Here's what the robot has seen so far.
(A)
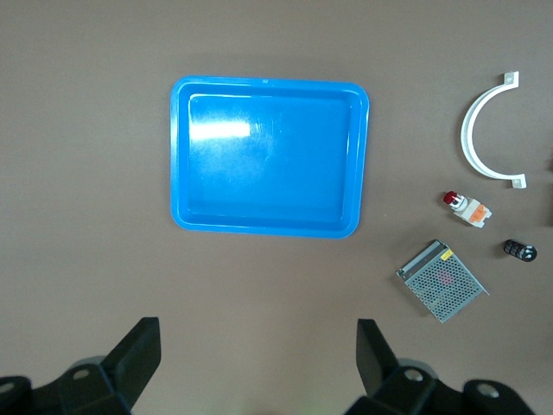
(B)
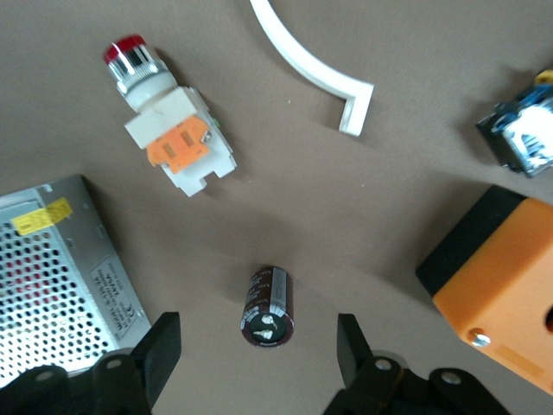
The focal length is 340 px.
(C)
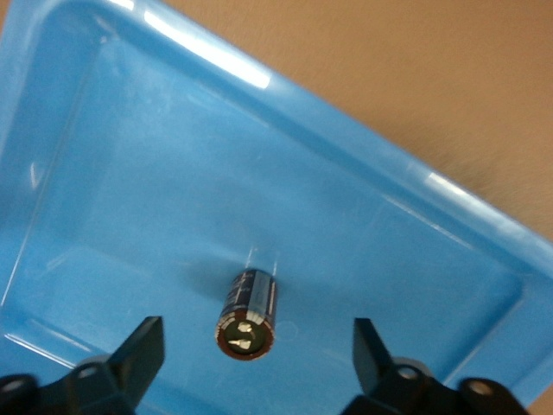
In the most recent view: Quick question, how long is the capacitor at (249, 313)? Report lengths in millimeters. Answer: 54 mm.
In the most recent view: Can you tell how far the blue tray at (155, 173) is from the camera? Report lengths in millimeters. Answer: 194 mm.
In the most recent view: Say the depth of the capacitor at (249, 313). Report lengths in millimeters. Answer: 167 mm.
